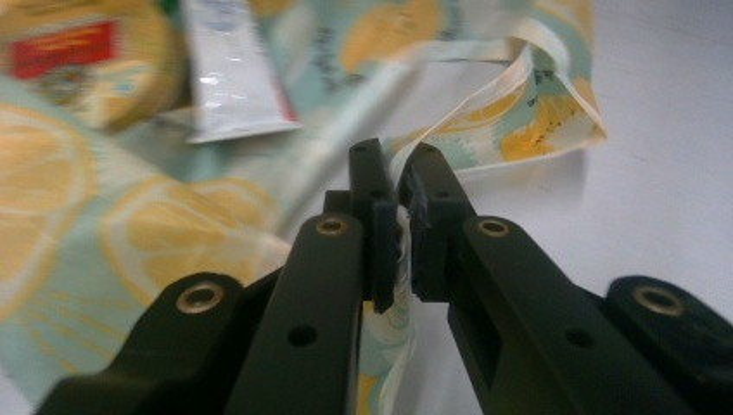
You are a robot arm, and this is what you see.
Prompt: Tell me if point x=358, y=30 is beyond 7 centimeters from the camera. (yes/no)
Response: yes

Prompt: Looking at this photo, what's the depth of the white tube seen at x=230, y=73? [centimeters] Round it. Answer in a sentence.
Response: The estimated depth of the white tube seen at x=230, y=73 from the camera is 14 centimeters.

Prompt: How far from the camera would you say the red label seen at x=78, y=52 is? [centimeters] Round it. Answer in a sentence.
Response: In camera coordinates, the red label seen at x=78, y=52 has a depth of 13 centimeters.

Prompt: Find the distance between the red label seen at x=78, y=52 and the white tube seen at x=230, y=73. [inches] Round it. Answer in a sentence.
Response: From the red label seen at x=78, y=52 to the white tube seen at x=230, y=73 it is 2 inches.

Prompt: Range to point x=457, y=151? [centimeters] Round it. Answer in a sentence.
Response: From where the picture was taken, point x=457, y=151 is about 13 centimeters away.

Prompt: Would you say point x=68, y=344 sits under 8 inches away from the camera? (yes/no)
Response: yes

